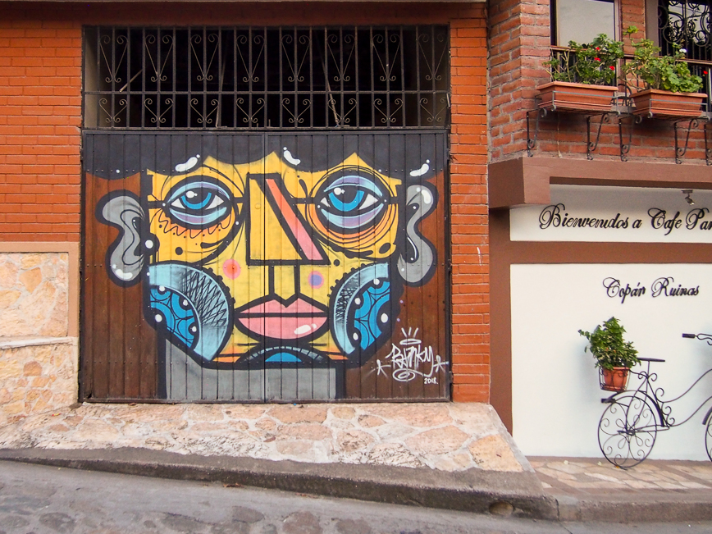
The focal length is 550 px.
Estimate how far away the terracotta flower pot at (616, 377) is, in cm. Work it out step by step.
Opposite edges: (599, 379), (628, 379)
Actual span ≈ 26.9 cm
Apparent span = 628 - 599 = 29 px
Distance from the camera = focal length × actual span / apparent span = 550 × 26.9 / 29 = 510.2 cm
